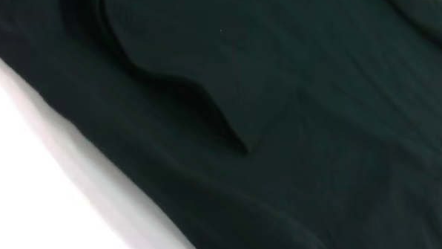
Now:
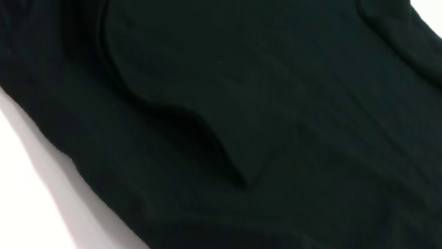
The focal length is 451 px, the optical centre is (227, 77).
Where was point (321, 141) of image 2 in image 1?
[321, 106]
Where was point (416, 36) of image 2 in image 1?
out of view
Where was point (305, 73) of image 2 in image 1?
[305, 38]
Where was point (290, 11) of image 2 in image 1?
out of view
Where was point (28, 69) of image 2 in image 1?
[26, 40]
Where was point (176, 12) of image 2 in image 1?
out of view
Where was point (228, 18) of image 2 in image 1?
out of view
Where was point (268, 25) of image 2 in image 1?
out of view
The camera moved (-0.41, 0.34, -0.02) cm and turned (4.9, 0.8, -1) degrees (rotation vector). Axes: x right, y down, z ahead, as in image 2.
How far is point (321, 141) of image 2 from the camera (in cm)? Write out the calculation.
In image 1: (321, 106)
Lens distortion: small
Without the rotation = (321, 106) rotated by (-4.9, -0.8, 1) degrees = (314, 147)
Parallax in x = 314 − 321 = -7 px, too small to triangulate
Depth ≈ 29.0 cm
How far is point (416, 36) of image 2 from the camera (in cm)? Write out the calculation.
In image 1: out of view, so can't triangulate
Depth ≈ 44.2 cm
